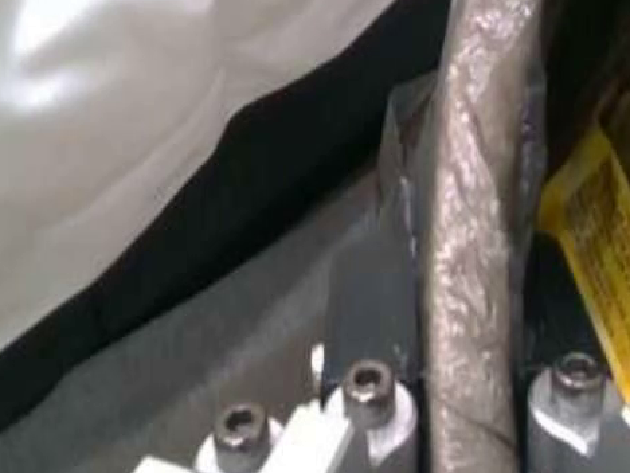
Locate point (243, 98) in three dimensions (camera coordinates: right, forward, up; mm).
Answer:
(-34, 312, 50)

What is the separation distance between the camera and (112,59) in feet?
0.75

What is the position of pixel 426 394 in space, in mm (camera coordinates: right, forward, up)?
(17, 101, -18)

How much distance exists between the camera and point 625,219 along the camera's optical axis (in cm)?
19.2

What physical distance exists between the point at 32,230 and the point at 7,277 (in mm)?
20

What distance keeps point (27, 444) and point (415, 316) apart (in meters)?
0.32

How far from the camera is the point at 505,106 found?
10.6 cm

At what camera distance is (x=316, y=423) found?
0.09 m

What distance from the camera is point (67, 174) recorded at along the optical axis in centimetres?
24.2

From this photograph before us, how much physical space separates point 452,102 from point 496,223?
0.69 inches

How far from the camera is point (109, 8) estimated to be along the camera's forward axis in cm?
22.0

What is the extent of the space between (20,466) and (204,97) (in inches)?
7.62

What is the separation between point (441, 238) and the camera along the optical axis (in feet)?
0.34

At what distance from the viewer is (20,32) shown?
0.671 ft

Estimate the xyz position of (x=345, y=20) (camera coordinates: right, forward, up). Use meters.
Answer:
(0.015, 0.323, 0.082)

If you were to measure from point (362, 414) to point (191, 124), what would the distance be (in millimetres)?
200

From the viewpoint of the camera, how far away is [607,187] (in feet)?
0.65

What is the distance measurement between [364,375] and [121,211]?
204 millimetres
